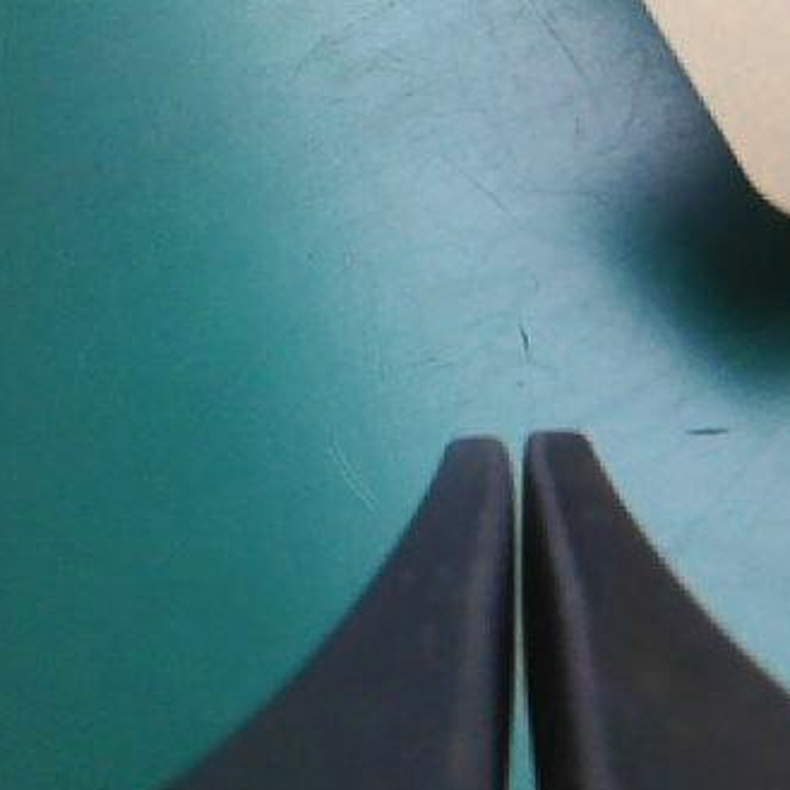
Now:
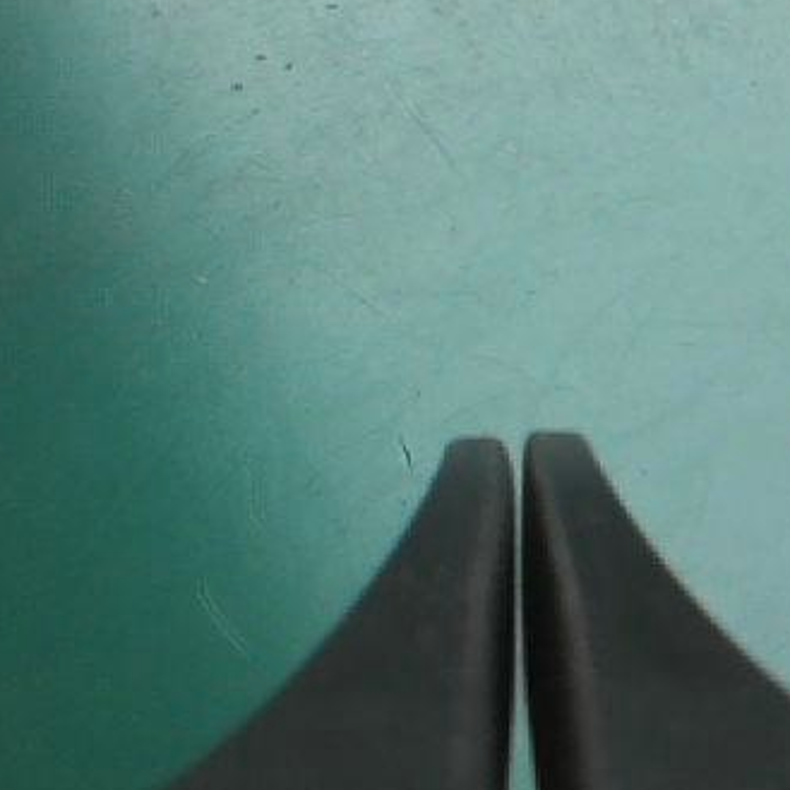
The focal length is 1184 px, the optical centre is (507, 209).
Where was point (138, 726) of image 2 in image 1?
[271, 557]
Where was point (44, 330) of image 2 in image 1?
[189, 195]
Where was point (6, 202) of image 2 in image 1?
[154, 73]
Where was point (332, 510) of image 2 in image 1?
[453, 383]
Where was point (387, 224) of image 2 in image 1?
[514, 122]
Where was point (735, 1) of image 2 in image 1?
out of view
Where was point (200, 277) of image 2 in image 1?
[335, 158]
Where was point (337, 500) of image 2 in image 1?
[458, 375]
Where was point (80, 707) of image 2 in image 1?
[219, 536]
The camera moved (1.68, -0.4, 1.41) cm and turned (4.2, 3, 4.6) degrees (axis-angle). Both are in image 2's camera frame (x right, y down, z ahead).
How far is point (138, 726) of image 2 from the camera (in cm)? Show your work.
Match in image 1: (271, 557)
Lens distortion: small
Without the rotation = (271, 557) rotated by (-4.2, -3, -4.6) degrees = (232, 679)
Parallax in x = 232 - 138 = 94 px
Pixels from centre = 232 - 507 = -275 px
Depth = (focal length × move right - pixels from centre × move ahead) / parallax = (1184 × 1.68 - (-275) × 1.41) / 94 = (1989.12 - (-387.75)) / 94 = 2376.87 / 94 = 25.3 cm
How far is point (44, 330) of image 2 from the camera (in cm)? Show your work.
Match in image 1: (189, 195)
Lens distortion: small
Without the rotation = (189, 195) rotated by (-4.2, -3, -4.6) degrees = (124, 311)
Parallax in x = 124 - 44 = 80 px
Pixels from centre = 124 - 507 = -383 px
Depth = (focal length × move right - pixels from centre × move ahead) / parallax = (1184 × 1.68 - (-383) × 1.41) / 80 = (1989.12 - (-540.03)) / 80 = 2529.15 / 80 = 31.6 cm
